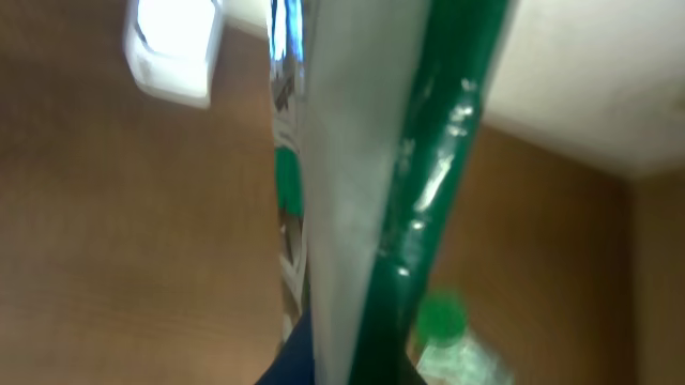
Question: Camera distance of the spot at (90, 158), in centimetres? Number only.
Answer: 41.0

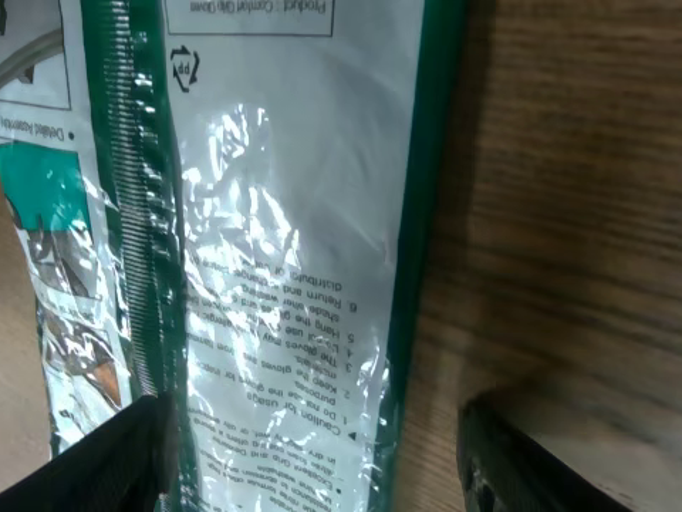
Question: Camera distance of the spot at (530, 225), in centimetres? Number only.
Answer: 8.2

